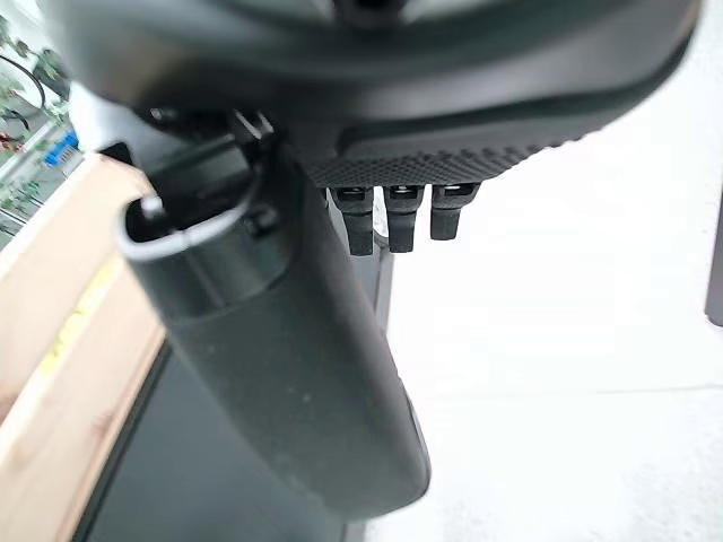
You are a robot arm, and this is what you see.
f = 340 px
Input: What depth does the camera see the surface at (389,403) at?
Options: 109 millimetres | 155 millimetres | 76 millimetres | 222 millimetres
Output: 76 millimetres
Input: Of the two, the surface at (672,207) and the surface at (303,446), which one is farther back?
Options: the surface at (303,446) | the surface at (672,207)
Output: the surface at (672,207)
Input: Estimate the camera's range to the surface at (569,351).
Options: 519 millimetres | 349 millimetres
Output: 519 millimetres
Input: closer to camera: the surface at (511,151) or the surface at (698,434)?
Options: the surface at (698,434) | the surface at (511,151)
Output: the surface at (511,151)
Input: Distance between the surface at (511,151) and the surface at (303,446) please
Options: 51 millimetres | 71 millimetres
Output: 71 millimetres
